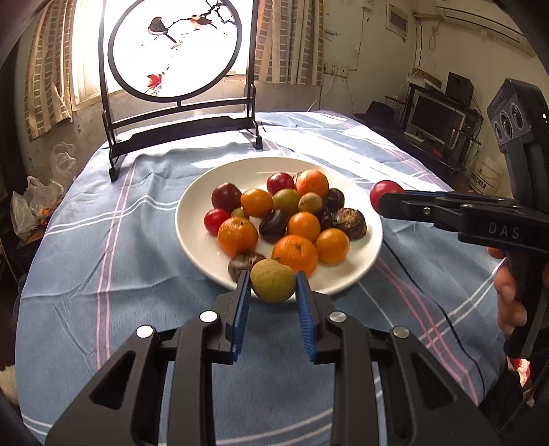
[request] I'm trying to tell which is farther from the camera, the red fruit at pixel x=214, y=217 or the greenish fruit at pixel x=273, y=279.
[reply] The red fruit
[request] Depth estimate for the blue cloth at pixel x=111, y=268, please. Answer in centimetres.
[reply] 19.8 cm
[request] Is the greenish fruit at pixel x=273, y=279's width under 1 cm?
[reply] No
